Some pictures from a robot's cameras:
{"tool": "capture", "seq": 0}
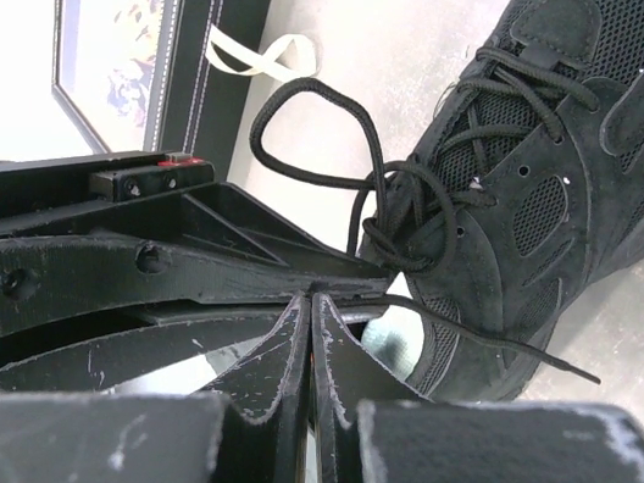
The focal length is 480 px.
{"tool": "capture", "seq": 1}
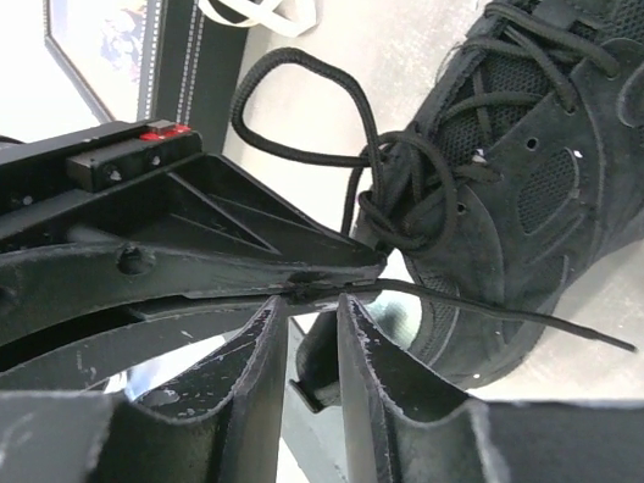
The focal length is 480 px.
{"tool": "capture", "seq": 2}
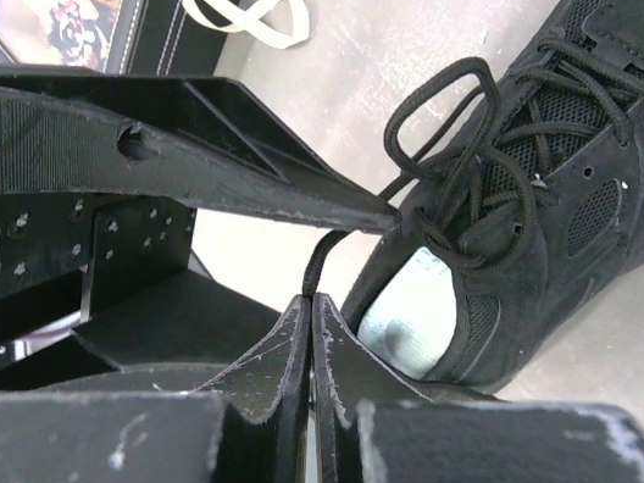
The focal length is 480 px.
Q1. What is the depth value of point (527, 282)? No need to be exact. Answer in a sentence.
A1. It's about 18cm away.

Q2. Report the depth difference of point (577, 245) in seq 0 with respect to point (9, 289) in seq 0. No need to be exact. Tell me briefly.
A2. by 7cm

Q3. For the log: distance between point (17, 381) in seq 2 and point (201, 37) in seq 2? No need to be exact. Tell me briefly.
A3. About 31cm.

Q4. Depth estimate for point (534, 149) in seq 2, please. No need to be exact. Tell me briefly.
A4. Roughly 17cm.

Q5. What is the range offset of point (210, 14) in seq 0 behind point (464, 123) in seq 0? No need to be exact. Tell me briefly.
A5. 19cm, approximately.

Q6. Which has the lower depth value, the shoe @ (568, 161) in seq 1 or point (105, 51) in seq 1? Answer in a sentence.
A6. The shoe @ (568, 161) in seq 1 is closer.

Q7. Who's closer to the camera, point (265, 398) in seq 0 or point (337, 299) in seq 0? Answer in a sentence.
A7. Point (265, 398) in seq 0 sits closer.

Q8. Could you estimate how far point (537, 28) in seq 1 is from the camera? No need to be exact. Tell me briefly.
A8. 15cm from the camera.

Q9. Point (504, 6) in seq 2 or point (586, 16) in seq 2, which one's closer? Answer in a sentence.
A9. It looks like point (586, 16) in seq 2 is nearer.

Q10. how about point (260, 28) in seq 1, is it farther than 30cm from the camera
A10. Yes.

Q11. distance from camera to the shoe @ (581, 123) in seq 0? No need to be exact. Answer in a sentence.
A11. It's roughly 16cm from the lens.

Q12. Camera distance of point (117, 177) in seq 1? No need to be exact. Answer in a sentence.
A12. Its depth is about 15cm.

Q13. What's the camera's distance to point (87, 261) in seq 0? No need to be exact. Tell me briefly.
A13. 12cm or so.

